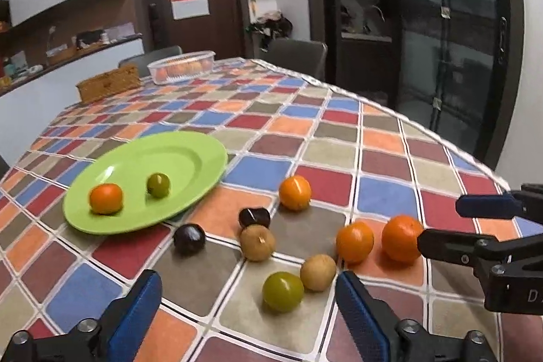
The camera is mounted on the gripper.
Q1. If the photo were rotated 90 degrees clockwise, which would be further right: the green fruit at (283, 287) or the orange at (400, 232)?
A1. the orange

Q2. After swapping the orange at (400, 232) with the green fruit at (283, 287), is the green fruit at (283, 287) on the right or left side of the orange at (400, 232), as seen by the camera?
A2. right

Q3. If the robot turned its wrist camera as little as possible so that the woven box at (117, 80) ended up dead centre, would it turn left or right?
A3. left

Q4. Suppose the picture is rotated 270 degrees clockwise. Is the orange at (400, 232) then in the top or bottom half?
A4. top

